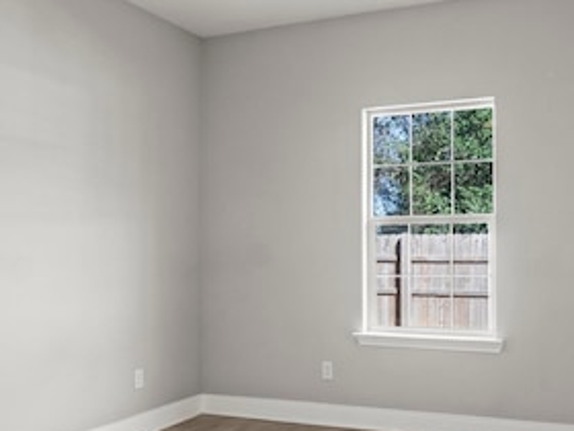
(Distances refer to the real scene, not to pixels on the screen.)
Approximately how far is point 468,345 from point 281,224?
5.27 ft

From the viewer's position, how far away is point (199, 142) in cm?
527

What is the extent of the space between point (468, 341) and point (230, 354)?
1.84m

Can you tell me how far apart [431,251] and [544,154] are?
3.23ft

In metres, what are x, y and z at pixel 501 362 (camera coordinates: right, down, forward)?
(1.36, 0.93, 4.06)

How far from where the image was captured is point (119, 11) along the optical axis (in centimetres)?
460

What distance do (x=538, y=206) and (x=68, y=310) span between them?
2.90m

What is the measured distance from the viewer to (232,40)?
522 centimetres

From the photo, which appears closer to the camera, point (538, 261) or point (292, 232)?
point (538, 261)

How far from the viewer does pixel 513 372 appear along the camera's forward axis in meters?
4.02

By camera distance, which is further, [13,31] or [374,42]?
[374,42]

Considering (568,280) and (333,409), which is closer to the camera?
(568,280)

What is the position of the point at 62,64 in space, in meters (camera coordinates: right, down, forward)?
(-1.29, -0.88, 4.17)

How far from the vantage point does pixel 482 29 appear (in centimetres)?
423

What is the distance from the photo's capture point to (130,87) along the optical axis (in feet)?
15.3

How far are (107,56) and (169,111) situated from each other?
0.64 m

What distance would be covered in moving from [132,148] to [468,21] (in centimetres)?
237

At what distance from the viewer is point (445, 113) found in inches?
175

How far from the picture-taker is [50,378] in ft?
13.0

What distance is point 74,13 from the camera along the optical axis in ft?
14.0

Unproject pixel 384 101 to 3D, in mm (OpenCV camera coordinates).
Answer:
(683, -777, 4562)
